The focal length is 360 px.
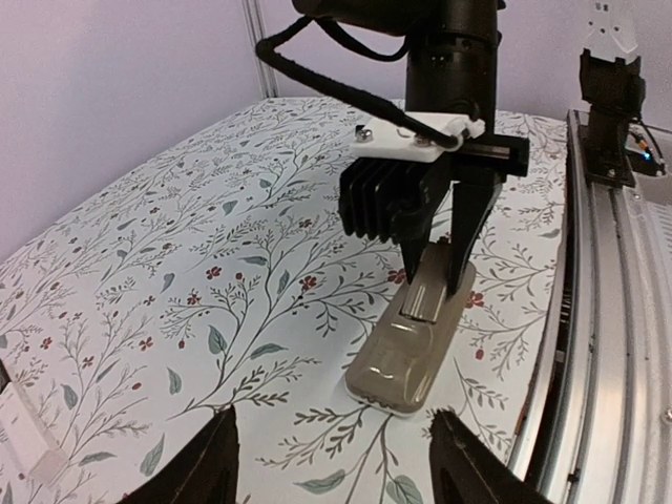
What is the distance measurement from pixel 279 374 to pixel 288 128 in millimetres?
501

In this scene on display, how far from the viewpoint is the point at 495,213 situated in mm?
330

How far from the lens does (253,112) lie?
768 millimetres

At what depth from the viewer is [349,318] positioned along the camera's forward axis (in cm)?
25.7

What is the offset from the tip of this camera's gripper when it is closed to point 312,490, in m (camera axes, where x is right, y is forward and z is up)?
(-0.012, 0.068, -0.078)

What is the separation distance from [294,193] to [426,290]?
241 mm

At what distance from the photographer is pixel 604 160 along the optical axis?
0.370 meters

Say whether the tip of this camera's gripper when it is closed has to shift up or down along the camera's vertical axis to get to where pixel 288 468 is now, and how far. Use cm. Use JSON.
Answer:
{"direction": "down", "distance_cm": 7.2}

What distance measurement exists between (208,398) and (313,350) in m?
0.080

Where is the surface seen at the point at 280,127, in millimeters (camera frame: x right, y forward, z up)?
(-98, 638, 223)

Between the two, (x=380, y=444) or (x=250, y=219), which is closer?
(x=380, y=444)

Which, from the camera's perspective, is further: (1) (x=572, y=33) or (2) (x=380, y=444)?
(1) (x=572, y=33)

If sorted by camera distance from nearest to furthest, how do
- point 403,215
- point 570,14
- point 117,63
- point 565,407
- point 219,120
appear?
point 403,215 < point 565,407 < point 570,14 < point 117,63 < point 219,120

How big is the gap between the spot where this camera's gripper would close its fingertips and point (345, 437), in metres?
0.108

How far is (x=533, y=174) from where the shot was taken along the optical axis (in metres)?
0.381

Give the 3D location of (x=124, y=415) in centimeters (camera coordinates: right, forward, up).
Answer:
(-15.0, 20.7, -12.0)

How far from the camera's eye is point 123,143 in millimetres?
600

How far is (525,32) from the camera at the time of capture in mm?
521

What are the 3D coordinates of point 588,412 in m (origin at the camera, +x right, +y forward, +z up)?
(0.153, 0.162, -0.099)

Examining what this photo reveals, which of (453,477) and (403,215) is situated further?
(403,215)

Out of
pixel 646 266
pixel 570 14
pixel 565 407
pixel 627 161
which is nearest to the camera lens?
pixel 565 407

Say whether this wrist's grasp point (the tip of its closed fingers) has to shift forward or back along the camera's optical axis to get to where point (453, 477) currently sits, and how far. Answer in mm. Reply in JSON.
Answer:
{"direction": "back", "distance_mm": 21}

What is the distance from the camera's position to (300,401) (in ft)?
0.682

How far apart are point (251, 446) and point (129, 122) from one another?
0.656 meters

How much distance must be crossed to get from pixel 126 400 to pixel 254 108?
731 millimetres

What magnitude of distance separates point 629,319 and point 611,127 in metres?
0.294

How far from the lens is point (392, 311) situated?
0.743 ft
